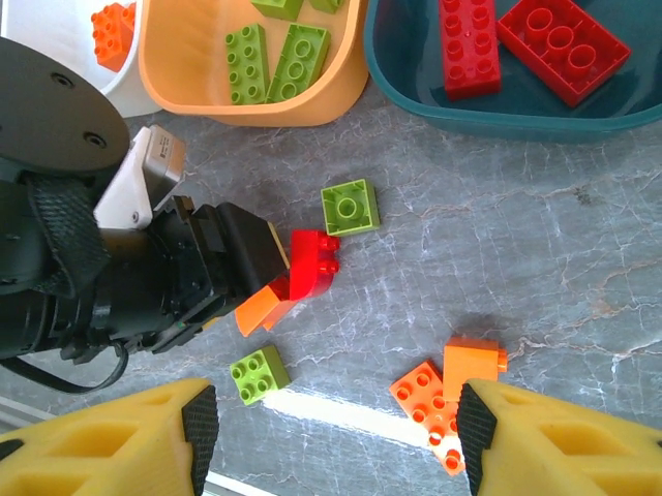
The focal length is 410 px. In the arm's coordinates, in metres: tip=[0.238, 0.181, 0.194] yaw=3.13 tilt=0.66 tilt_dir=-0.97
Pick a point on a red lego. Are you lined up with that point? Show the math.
Red lego: pixel (562, 43)
Where the gripper would land if lowered straight down: (451, 317)
Error right in the image: about 0.068 m
Error up in the image: about 0.155 m
Image right, in the arm's axes = (cos(yaw), sin(yaw)) = (cos(3.13), sin(3.13)) = (-1.000, 0.012)
Image up, in the arm's axes = (-sin(yaw), cos(yaw)) = (-0.012, -1.000)
Move = error right * image right + error up * image up = 0.068 * (-1.000, 0.012) + 0.155 * (-0.012, -1.000) = (-0.070, -0.154) m
New position = tip + move = (0.238, 0.181) + (-0.070, -0.154) = (0.168, 0.027) m
Distance to move = sqrt((-0.070)^2 + (-0.154)^2) = 0.169 m
Lined up (within 0.02 m)? 0.169 >= 0.02, so no
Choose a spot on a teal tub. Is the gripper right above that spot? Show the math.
Teal tub: pixel (403, 38)
Where the gripper would land if lowered straight down: (451, 317)
Error right in the image: about -0.020 m
Error up in the image: about 0.177 m
Image right, in the arm's axes = (cos(yaw), sin(yaw)) = (cos(3.13), sin(3.13)) = (-1.000, 0.012)
Image up, in the arm's axes = (-sin(yaw), cos(yaw)) = (-0.012, -1.000)
Move = error right * image right + error up * image up = -0.020 * (-1.000, 0.012) + 0.177 * (-0.012, -1.000) = (0.018, -0.177) m
New position = tip + move = (0.238, 0.181) + (0.018, -0.177) = (0.256, 0.004) m
Distance to move = sqrt(0.018^2 + (-0.177)^2) = 0.178 m
Lined up (within 0.02 m)? 0.178 >= 0.02, so no
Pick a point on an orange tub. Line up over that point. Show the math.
Orange tub: pixel (182, 33)
Where the gripper would land if lowered straight down: (451, 317)
Error right in the image: about -0.186 m
Error up in the image: about 0.212 m
Image right, in the arm's axes = (cos(yaw), sin(yaw)) = (cos(3.13), sin(3.13)) = (-1.000, 0.012)
Image up, in the arm's axes = (-sin(yaw), cos(yaw)) = (-0.012, -1.000)
Move = error right * image right + error up * image up = -0.186 * (-1.000, 0.012) + 0.212 * (-0.012, -1.000) = (0.183, -0.214) m
New position = tip + move = (0.238, 0.181) + (0.183, -0.214) = (0.421, -0.033) m
Distance to move = sqrt(0.183^2 + (-0.214)^2) = 0.282 m
Lined up to begin with (within 0.02 m)? 0.282 >= 0.02, so no
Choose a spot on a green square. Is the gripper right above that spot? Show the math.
Green square: pixel (350, 202)
Where the gripper would land if lowered straight down: (451, 317)
Error right in the image: about -0.060 m
Error up in the image: about 0.075 m
Image right, in the arm's axes = (cos(yaw), sin(yaw)) = (cos(3.13), sin(3.13)) = (-1.000, 0.012)
Image up, in the arm's axes = (-sin(yaw), cos(yaw)) = (-0.012, -1.000)
Move = error right * image right + error up * image up = -0.060 * (-1.000, 0.012) + 0.075 * (-0.012, -1.000) = (0.059, -0.076) m
New position = tip + move = (0.238, 0.181) + (0.059, -0.076) = (0.297, 0.105) m
Distance to move = sqrt(0.059^2 + (-0.076)^2) = 0.096 m
Lined up (within 0.02 m)? 0.096 >= 0.02, so no
